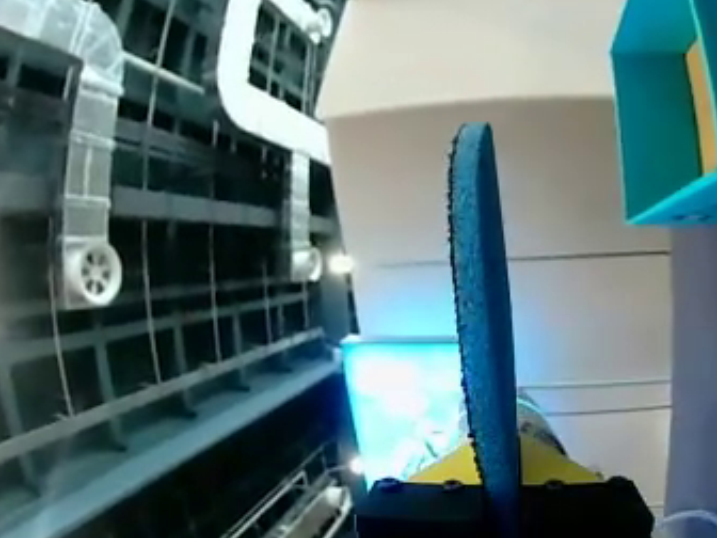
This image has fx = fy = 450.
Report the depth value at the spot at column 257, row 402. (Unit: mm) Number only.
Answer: 5924
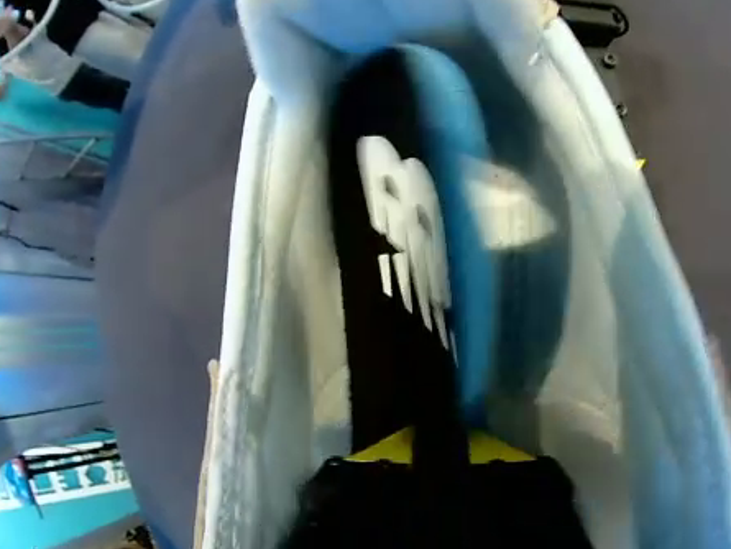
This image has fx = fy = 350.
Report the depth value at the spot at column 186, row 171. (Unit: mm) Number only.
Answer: 218
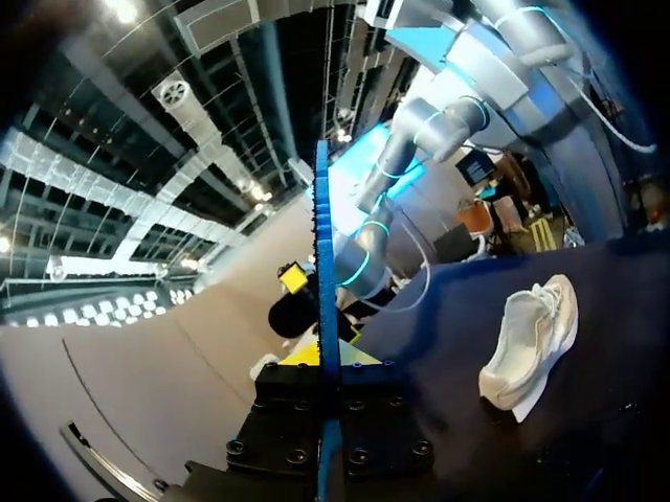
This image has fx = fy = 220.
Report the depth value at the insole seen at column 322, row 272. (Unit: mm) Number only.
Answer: 90
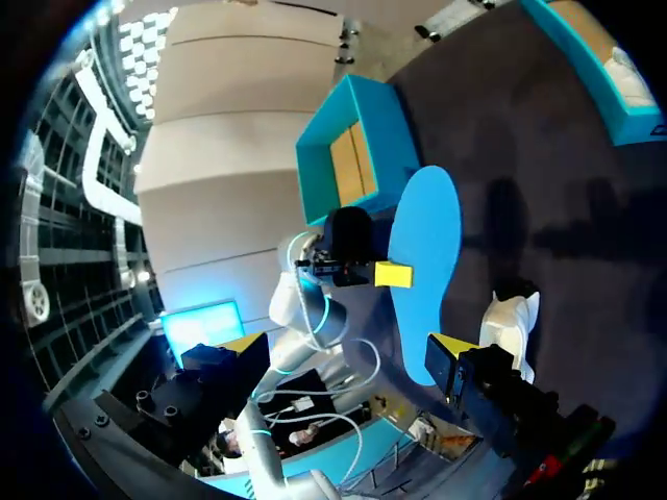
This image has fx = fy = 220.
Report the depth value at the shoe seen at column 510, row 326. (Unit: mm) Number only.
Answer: 230
